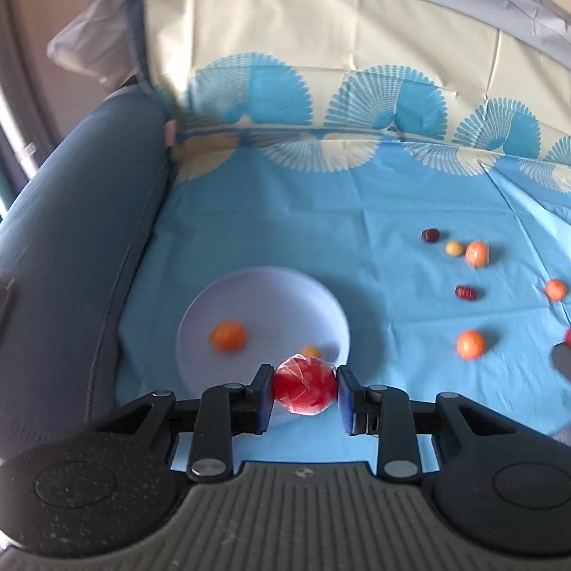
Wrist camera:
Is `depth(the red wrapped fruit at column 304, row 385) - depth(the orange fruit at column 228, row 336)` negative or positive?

negative

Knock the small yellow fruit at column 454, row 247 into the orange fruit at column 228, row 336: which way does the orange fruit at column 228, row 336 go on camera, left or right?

left

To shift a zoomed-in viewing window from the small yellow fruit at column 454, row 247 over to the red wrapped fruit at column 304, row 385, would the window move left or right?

left

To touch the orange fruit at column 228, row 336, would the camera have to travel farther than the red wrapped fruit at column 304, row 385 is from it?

yes

